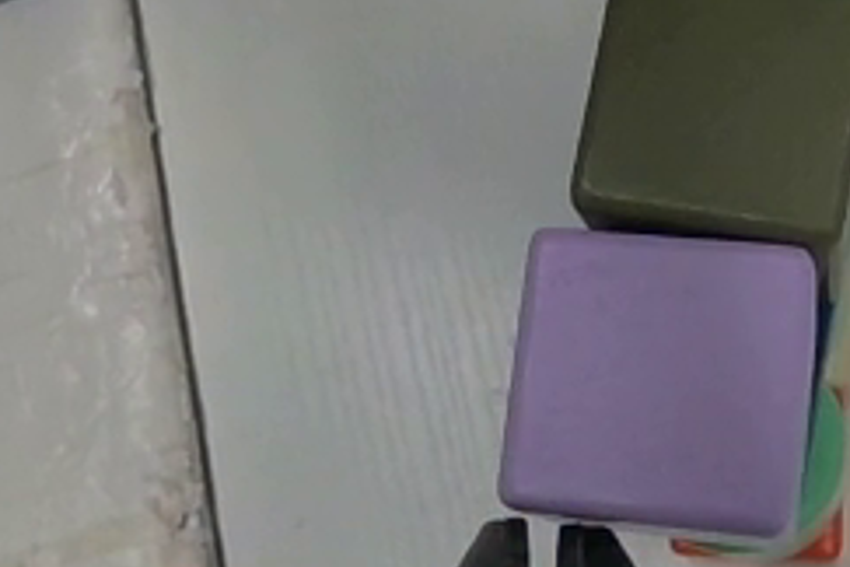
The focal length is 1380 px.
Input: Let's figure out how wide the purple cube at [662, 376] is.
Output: 3.0 cm
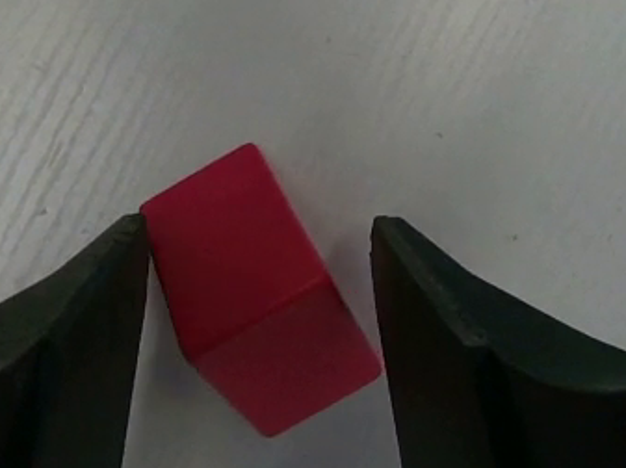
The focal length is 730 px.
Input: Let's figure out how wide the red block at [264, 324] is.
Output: 2.9 cm
